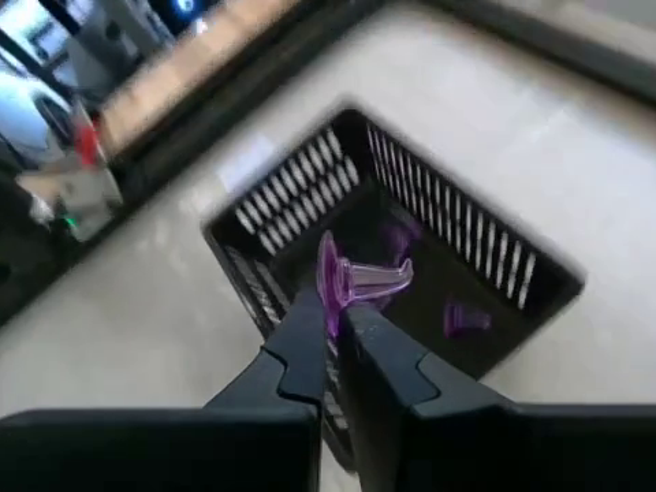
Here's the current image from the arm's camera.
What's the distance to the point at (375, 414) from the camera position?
7.7cm or so.
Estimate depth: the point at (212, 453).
Around 3.5cm.
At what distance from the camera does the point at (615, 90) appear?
That's 25.4cm.
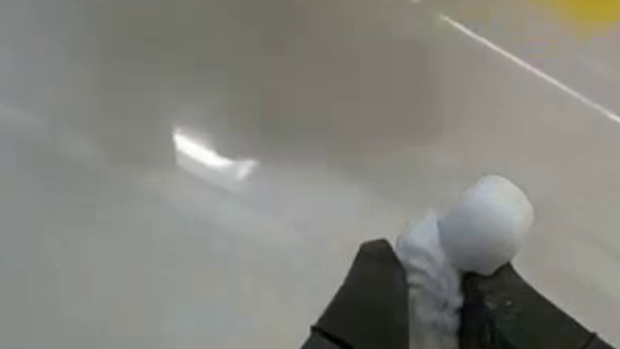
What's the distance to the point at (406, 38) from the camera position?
19.2cm or so.
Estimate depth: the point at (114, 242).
Around 19.9cm.
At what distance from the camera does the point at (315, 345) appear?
That's 7.3cm.
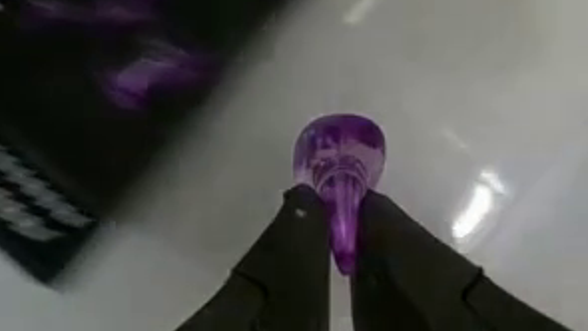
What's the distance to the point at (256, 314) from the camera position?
6.7cm or so.
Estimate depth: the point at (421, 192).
Around 24.5cm.
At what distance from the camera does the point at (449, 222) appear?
That's 24.4cm.
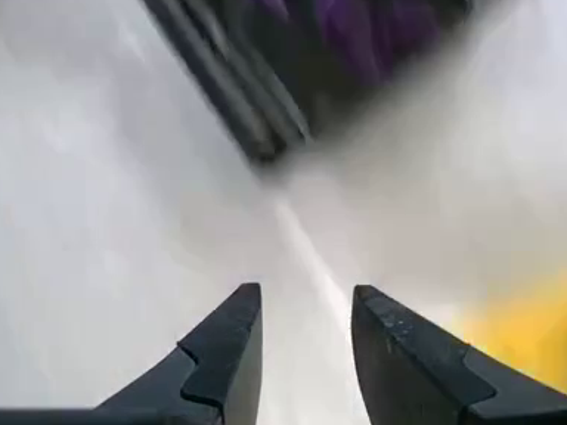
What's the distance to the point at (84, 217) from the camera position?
28.0cm or so.
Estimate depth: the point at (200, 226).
Around 24.9cm.
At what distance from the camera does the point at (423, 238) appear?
That's 20.6cm.
